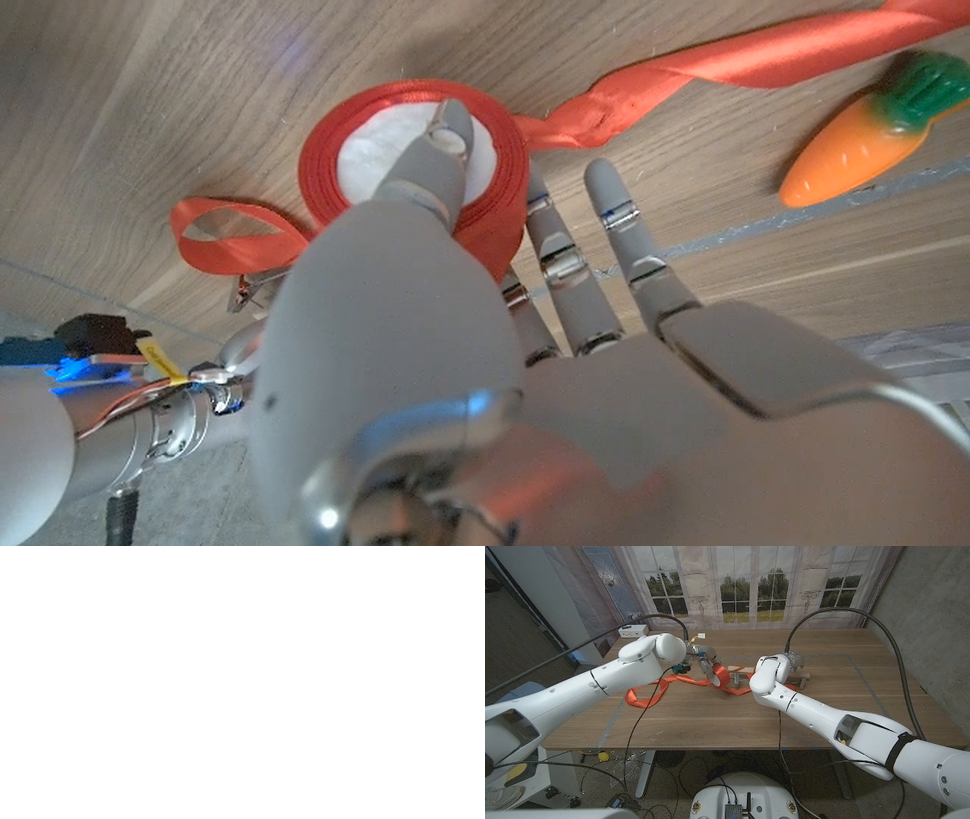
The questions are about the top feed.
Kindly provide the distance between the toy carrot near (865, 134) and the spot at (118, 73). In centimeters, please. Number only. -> 47.3
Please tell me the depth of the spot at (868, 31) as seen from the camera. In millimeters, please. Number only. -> 164
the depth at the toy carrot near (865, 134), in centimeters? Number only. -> 19.7
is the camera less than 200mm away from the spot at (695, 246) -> No
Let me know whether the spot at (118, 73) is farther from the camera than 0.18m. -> Yes
